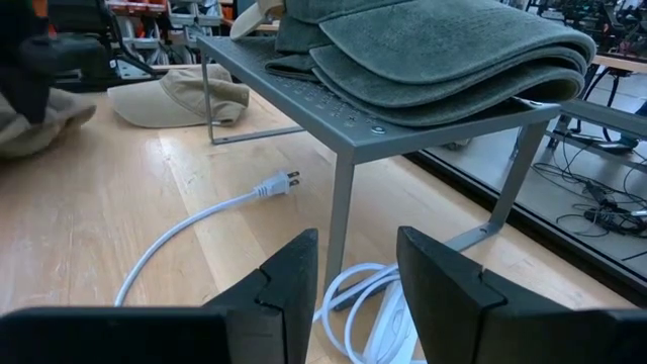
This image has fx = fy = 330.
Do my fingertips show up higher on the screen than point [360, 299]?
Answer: yes
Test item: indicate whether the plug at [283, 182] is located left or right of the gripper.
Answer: left
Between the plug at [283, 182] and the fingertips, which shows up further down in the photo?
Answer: the fingertips
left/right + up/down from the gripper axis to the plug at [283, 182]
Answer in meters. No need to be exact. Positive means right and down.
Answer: (-0.06, 0.07)
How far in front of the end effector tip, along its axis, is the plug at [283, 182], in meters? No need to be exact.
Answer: 0.24
